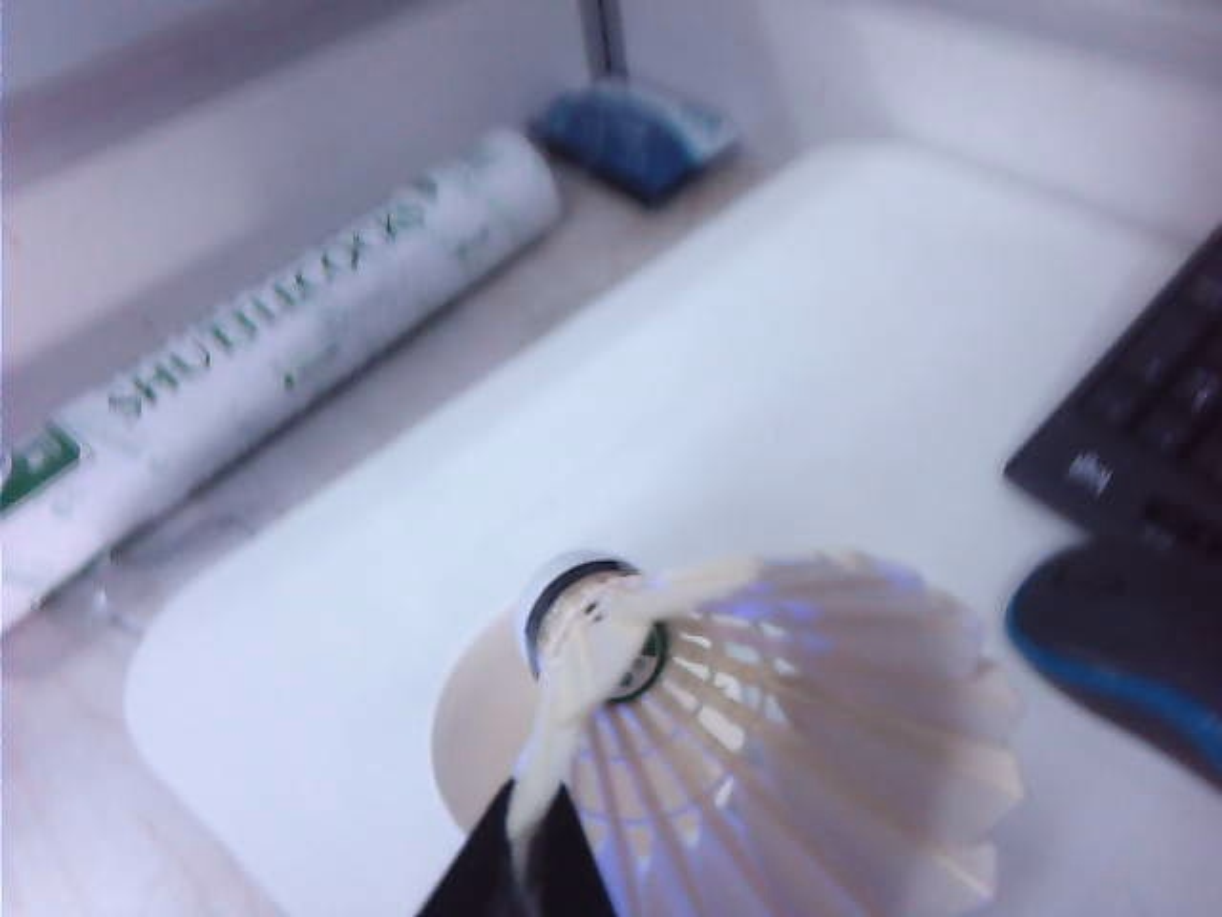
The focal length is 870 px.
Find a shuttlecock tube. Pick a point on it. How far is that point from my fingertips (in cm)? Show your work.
Where the fingertips would meet: pixel (540, 794), depth ≈ 9.6 cm
Shuttlecock tube: pixel (268, 363), depth ≈ 44.5 cm
Forward = object depth − fingertip depth = 44.5 − 9.6 = 34.9 cm
Right of the fingertips ≈ -17.2 cm
Down from the fingertips ≈ -8.4 cm
Distance = √(forward² + right² + down²) = √(34.9² + (-17.2)² + (-8.4)²) = 39.8 cm
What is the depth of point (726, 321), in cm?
41.9
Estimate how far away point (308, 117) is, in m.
0.525
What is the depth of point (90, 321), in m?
0.497
